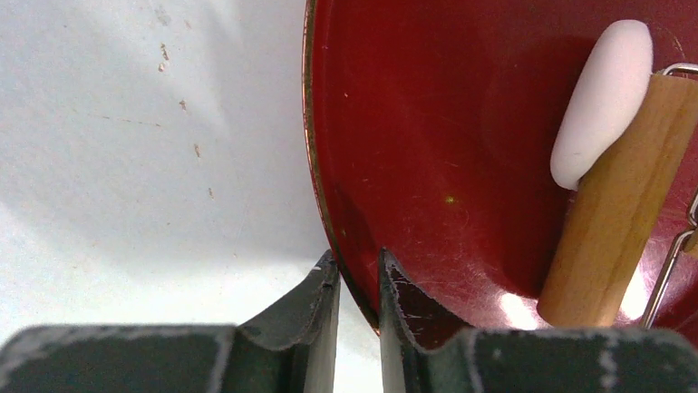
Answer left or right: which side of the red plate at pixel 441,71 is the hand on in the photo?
left

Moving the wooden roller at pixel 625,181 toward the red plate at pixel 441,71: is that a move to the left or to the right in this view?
left

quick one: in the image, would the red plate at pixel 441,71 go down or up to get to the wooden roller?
down

